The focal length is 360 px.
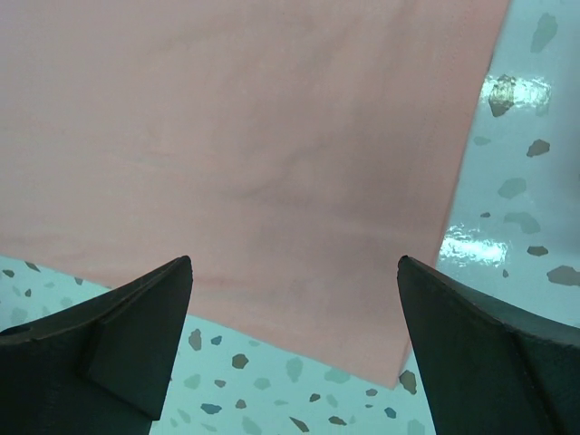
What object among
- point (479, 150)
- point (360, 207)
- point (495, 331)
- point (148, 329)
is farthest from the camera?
point (360, 207)

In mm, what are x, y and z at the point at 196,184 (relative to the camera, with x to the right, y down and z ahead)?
(-69, -27, 245)

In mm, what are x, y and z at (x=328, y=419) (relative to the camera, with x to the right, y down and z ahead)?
(24, 150, 271)

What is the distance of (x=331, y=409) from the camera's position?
0.880 feet

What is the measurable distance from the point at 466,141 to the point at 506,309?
0.132 metres

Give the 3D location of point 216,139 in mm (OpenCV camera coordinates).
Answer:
(-53, -55, 232)

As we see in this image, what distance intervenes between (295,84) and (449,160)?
0.325 feet

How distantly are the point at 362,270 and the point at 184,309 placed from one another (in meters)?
0.126

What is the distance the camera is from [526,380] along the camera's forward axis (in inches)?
2.61

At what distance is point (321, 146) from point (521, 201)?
0.384ft

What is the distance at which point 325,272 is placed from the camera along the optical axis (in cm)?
23.8

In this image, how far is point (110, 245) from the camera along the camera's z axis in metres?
0.279

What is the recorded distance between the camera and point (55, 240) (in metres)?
0.293

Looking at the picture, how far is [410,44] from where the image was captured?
7.46 inches

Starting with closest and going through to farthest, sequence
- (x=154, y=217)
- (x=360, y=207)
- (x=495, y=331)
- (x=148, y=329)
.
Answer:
(x=495, y=331), (x=148, y=329), (x=360, y=207), (x=154, y=217)

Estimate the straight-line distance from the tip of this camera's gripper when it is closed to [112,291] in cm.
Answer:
7.0

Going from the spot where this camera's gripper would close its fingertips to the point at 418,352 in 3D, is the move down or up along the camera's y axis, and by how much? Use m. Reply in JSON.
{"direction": "down", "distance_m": 0.028}

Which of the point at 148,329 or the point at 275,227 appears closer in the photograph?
the point at 148,329

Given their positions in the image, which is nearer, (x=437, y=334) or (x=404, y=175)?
(x=437, y=334)

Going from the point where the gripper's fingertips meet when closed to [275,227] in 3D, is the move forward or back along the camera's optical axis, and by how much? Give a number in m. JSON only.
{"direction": "forward", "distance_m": 0.089}

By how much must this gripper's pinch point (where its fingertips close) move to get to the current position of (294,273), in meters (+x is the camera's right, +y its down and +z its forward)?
(0.000, 0.016, 0.095)

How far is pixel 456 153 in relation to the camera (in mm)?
198

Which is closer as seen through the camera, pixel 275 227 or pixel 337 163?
pixel 337 163

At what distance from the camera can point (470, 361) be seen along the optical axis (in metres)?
0.088

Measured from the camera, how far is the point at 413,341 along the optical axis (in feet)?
0.431

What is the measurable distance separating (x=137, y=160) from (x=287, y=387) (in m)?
0.202

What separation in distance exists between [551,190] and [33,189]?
1.192 feet
